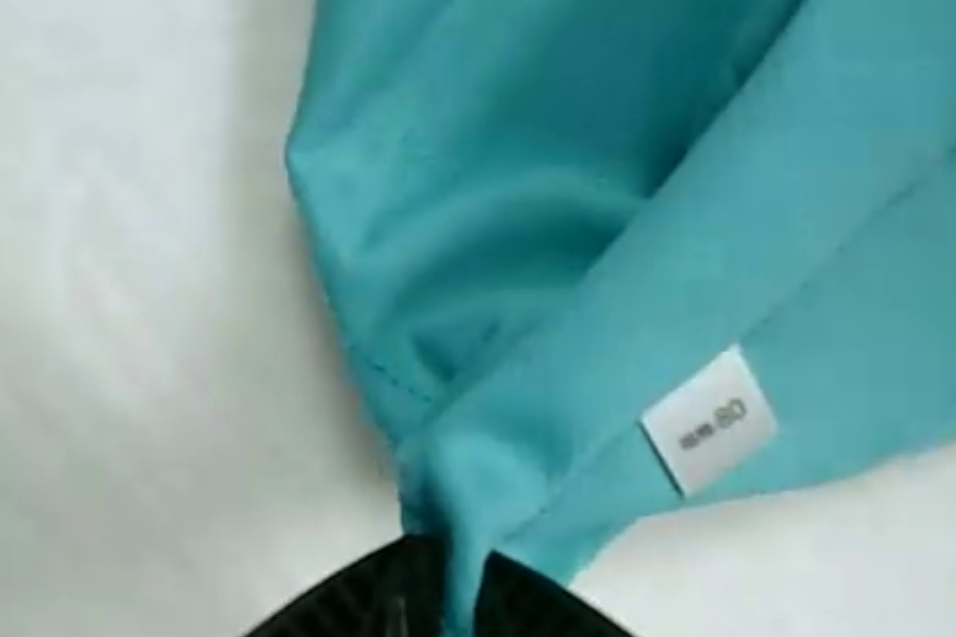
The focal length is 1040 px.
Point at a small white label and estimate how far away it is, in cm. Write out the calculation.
Position in the image: (715, 418)
Edge pixels: (662, 458), (758, 388)
Apparent size = sqrt((758 - 662)^2 + (458 - 388)^2) = 119 px
Real size ≈ 1.7 cm
Distance = focal length * real size / apparent size = 1040 * 1.7 / 119 = 14.9 cm
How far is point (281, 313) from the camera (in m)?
0.15
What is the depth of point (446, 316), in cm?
14.5
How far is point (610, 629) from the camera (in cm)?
11.3
